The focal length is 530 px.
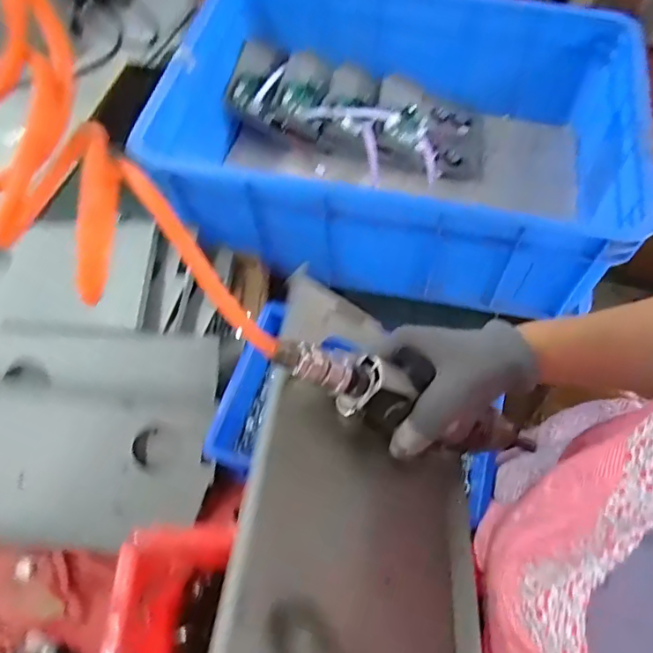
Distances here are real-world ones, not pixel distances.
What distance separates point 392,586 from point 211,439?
305mm

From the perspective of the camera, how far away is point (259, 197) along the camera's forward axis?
2.083 feet

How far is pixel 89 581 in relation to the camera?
581 mm

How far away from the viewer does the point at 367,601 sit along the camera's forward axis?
300 mm

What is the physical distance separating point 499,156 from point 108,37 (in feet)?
2.499

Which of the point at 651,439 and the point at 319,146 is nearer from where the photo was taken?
the point at 651,439

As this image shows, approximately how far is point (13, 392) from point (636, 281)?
1355mm

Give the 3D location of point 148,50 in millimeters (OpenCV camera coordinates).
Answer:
(-306, -481, 975)

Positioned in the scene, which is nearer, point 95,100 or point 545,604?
point 545,604

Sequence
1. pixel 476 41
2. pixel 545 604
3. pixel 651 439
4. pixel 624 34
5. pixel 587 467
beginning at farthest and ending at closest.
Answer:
pixel 476 41
pixel 624 34
pixel 587 467
pixel 651 439
pixel 545 604

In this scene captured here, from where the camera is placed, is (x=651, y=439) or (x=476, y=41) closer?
(x=651, y=439)

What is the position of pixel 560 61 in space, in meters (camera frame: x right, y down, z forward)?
(0.358, -0.401, 0.784)

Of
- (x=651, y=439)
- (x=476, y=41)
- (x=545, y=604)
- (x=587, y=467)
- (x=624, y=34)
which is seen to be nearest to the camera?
(x=545, y=604)

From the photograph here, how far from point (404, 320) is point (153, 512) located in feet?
1.328

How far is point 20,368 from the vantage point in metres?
0.615

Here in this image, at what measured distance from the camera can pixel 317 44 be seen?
0.863 m

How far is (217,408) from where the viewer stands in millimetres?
592

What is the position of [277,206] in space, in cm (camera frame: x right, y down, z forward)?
(-5.6, -14.2, 64.2)

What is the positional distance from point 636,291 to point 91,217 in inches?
55.57

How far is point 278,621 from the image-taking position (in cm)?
26.5

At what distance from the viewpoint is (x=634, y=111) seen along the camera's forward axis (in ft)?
2.076

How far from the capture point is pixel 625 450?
246mm

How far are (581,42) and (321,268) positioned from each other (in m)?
0.508
